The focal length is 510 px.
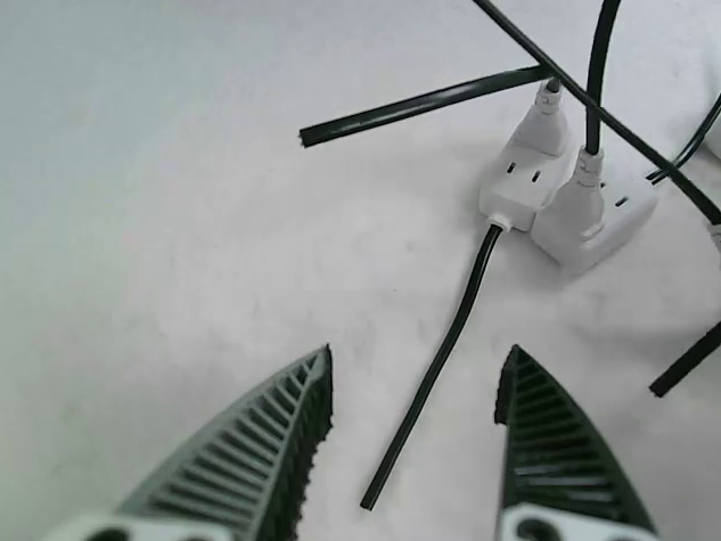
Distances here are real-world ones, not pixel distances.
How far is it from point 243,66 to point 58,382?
0.222 meters

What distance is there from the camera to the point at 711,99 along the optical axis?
11.27 inches

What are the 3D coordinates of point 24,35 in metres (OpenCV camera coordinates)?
(-0.254, -0.177, 0.387)

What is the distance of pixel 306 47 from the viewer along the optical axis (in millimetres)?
346

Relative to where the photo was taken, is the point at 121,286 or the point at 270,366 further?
the point at 121,286

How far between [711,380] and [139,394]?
23.8 centimetres

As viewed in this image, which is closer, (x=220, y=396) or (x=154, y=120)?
(x=220, y=396)

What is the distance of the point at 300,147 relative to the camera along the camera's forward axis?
0.296 metres

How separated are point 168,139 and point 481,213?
7.49 inches

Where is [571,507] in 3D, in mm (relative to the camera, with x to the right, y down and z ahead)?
(33, 37, 80)

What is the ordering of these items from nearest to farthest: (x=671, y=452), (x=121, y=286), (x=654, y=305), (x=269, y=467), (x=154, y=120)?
(x=269, y=467)
(x=671, y=452)
(x=654, y=305)
(x=121, y=286)
(x=154, y=120)

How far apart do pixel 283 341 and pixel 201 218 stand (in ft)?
0.292

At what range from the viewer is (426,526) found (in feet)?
0.620

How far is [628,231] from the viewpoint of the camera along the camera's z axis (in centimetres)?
23.2

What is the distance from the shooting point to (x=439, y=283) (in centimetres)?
24.2

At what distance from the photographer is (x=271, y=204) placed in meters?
0.276

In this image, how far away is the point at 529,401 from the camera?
106 mm
